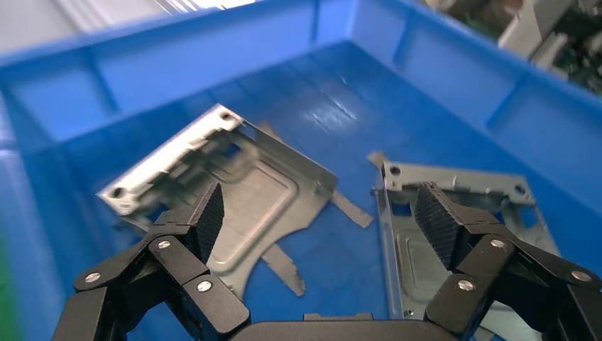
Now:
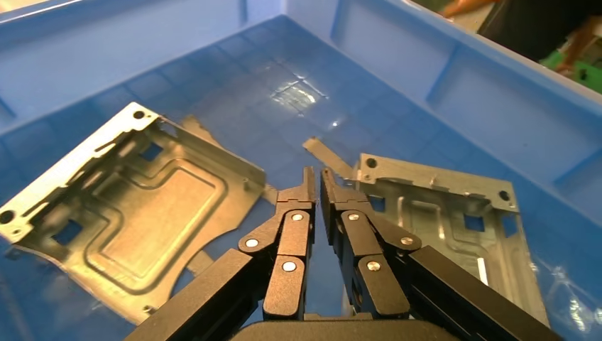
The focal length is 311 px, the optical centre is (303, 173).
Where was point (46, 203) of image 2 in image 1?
[151, 185]
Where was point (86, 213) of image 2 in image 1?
[174, 199]
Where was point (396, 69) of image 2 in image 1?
[456, 94]
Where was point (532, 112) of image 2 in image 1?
[599, 143]
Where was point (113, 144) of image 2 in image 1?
[204, 139]
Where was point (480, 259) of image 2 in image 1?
hidden
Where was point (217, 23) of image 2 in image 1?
[290, 42]
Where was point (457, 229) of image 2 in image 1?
hidden
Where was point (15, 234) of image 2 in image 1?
[125, 208]
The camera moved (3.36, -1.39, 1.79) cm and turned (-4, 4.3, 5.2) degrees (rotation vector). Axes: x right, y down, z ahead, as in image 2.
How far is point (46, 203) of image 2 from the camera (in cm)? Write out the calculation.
Match in image 1: (151, 185)
Lens distortion: small
With the camera's turn undone = (151, 185) rotated by (4, -4.3, -5.2) degrees = (122, 179)
Shift in x = 122 - 46 = 76 px
Pixels from centre = 122 - 303 = -181 px
Depth = (focal length * move right - pixels from centre * move ahead) / shift = (311 * 3.36 - (-181) * 1.79) / 76 = (1044.96 - (-323.99)) / 76 = 1368.95 / 76 = 18.0 cm
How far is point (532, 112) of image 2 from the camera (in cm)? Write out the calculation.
Match in image 1: (599, 143)
Lens distortion: small
With the camera's turn undone = (599, 143) rotated by (4, -4.3, -5.2) degrees = (556, 99)
Shift in x = 556 - 532 = 24 px
Pixels from centre = 556 - 303 = 253 px
Depth = (focal length * move right - pixels from centre * move ahead) / shift = (311 * 3.36 - 253 * 1.79) / 24 = (1044.96 - 452.87) / 24 = 592.09 / 24 = 24.7 cm
